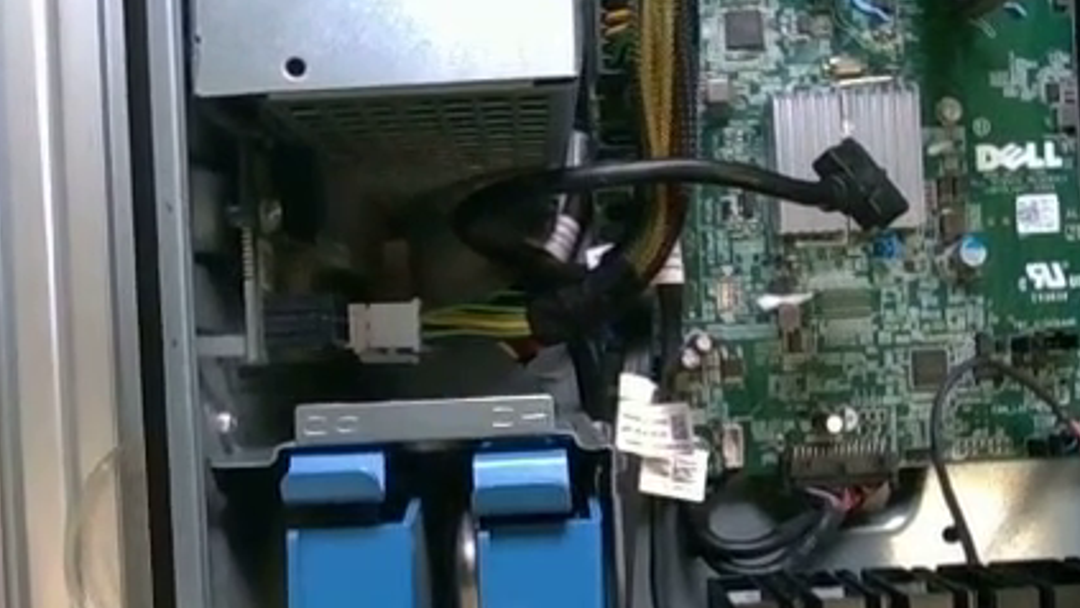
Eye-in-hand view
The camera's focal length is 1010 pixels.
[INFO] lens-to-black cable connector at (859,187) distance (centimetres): 24.1
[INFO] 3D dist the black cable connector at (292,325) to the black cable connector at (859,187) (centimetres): 14.0
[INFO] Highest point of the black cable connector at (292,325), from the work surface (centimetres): 14.3
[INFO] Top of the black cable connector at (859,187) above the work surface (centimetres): 8.7
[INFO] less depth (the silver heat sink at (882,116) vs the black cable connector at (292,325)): black cable connector
